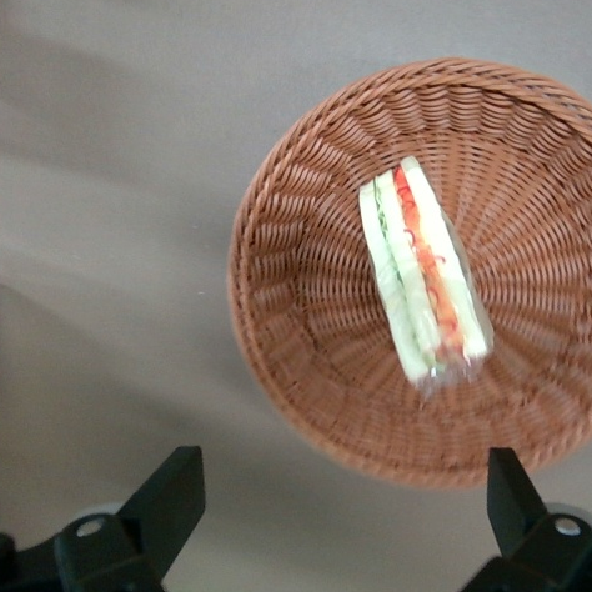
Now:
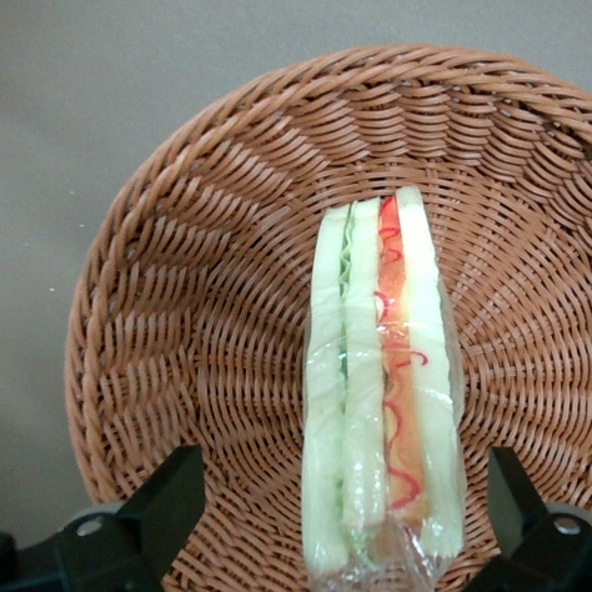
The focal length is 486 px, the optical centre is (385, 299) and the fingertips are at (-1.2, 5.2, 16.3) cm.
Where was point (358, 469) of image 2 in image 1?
[421, 323]
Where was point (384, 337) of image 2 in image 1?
[417, 254]
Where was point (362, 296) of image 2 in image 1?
[398, 234]
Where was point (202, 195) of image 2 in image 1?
[282, 203]
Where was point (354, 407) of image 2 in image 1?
[410, 294]
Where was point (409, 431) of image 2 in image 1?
[443, 299]
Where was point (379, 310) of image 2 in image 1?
[409, 239]
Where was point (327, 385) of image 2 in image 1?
[392, 289]
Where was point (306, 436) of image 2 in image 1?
[389, 318]
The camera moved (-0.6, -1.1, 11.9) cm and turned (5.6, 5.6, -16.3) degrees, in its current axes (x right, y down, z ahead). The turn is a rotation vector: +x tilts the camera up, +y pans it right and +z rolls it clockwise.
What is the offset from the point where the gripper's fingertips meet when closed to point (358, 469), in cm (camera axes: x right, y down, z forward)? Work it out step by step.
Match in image 1: (421, 323)
Lens distortion: small
With the camera's turn undone = (421, 323) rotated by (-5.6, -5.6, 16.3) degrees = (359, 373)
Shift in y = 373 - 469 = -96 px
Pixels from centre = 373 - 299 = 74 px
Depth = (focal length * move down - pixels from centre * move ahead) / shift = (486 * (-1.1) - 74 * 11.9) / (-96) = (-534.6 - 880.6) / (-96) = -1415.2 / (-96) = 14.7 cm
Right of the camera = (x - centre x) * depth / focal length = (358 - 385) * 14.7 / 486 = -0.8 cm
Down from the camera = (y - centre y) * depth / focal length = (469 - 299) * 14.7 / 486 = 5.1 cm
From the fingertips = (right, down, depth) - fingertips = (-0.8, 5.1, 14.7) - (-1.2, 5.2, 16.3) = (0.4, -0.1, -1.6) cm
Would closing now pinch that exact spot? yes
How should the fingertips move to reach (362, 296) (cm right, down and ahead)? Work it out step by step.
Match in image 1: (398, 234)
Lens distortion: small, but the shift is too small to rely on once the turn is undone
Depth: about 17.0 cm
Right of the camera = (x - centre x) * depth / focal length = (362 - 385) * 17.0 / 486 = -0.8 cm
Down from the camera = (y - centre y) * depth / focal length = (296 - 299) * 17.0 / 486 = -0.1 cm
From the fingertips = (right, down, depth) - fingertips = (-0.8, -0.1, 17.0) - (-1.2, 5.2, 16.3) = (0.4, -5.3, 0.7) cm
Would closing now pinch that exact spot? no
